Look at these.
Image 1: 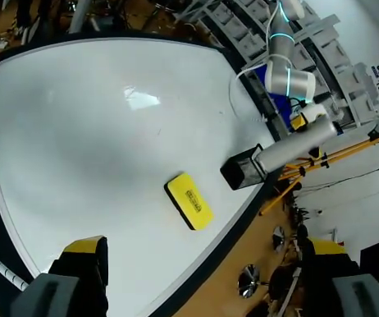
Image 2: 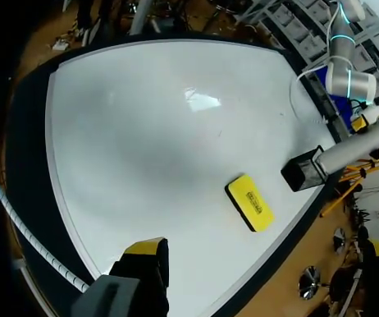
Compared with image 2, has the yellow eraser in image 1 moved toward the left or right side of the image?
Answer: Left.
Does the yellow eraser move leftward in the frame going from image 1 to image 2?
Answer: No.
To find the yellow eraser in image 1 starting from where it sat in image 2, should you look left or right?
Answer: Left.
